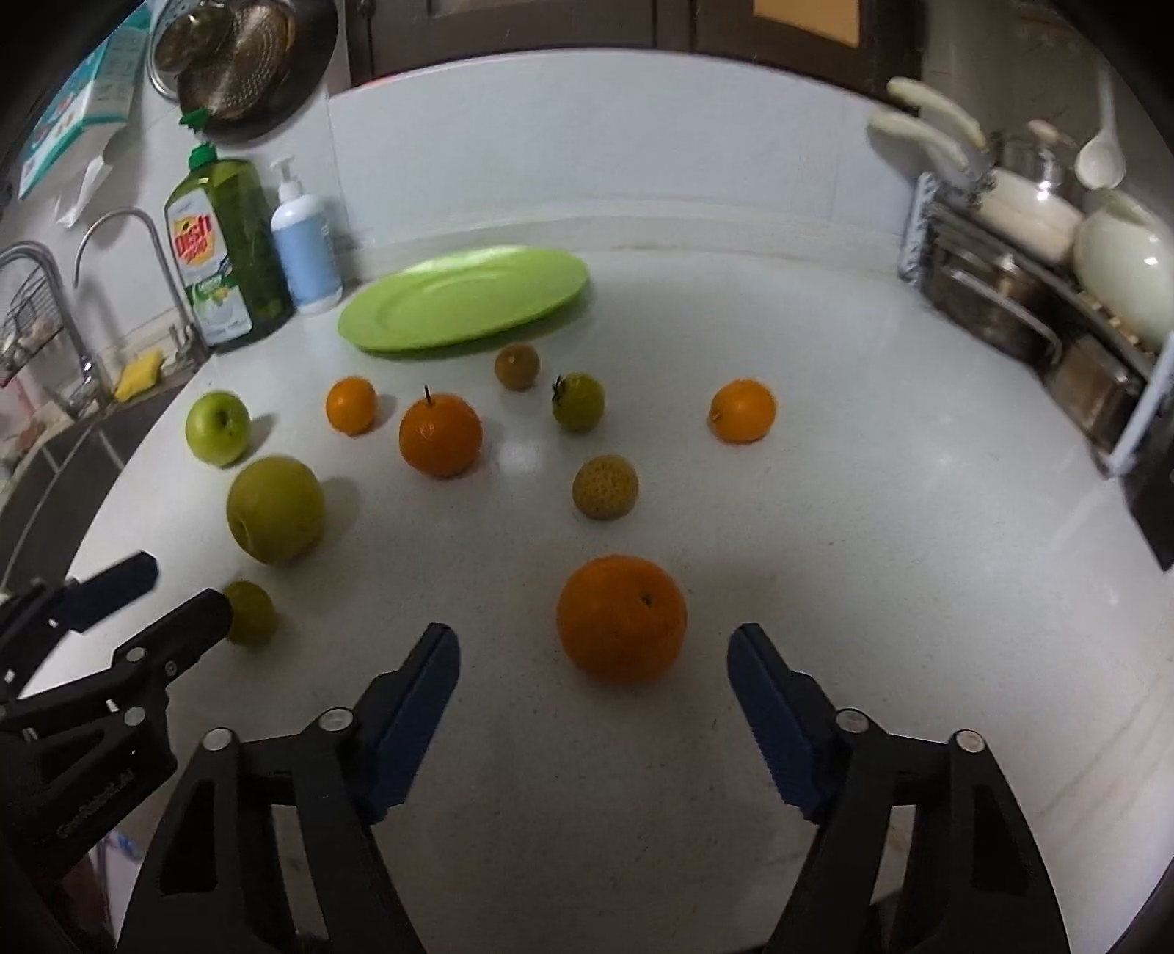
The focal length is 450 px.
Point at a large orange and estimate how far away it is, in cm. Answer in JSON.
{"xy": [622, 618], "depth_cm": 12.7}
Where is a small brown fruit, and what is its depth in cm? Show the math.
Pixel: (516, 365)
Opposite edges: (494, 367), (540, 367)
Size in the image = 540 - 494 = 46 px
Physical size ~ 2.7 cm
Distance from the camera = focal length * physical size / size in the image = 450 * 2.7 / 46 = 26.4 cm
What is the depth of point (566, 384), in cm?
22.3
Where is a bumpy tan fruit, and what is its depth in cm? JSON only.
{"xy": [604, 486], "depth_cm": 18.1}
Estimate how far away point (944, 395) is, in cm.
27.1
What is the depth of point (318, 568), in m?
0.180
